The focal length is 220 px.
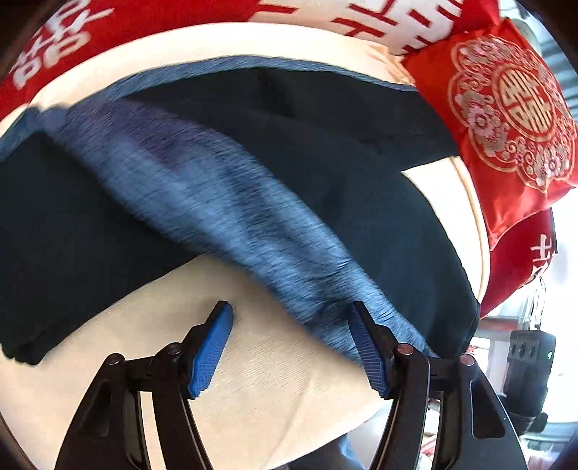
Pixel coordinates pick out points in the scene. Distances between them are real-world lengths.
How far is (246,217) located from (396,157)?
143 mm

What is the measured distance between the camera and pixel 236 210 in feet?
0.316

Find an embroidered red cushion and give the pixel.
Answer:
(506, 126)

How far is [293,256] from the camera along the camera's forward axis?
10.4 cm

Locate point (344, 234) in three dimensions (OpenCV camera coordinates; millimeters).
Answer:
(27, -6, 111)

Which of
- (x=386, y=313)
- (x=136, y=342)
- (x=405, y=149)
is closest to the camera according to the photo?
(x=136, y=342)

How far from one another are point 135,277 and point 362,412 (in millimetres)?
175

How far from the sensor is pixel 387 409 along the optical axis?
141 millimetres

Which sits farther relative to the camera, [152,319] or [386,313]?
[386,313]

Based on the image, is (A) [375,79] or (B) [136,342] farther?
(A) [375,79]

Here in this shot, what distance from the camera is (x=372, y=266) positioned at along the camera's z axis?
11.8 cm

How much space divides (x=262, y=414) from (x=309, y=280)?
0.087 m

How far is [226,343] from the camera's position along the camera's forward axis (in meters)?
0.106

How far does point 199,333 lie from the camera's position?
80mm

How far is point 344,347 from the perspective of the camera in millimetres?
118

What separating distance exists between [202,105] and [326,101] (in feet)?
0.322

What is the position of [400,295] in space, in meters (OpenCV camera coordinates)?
(0.069, 0.031, 0.127)

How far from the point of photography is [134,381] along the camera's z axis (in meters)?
0.055

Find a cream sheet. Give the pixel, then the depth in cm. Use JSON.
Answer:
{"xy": [274, 376], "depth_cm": 11.1}
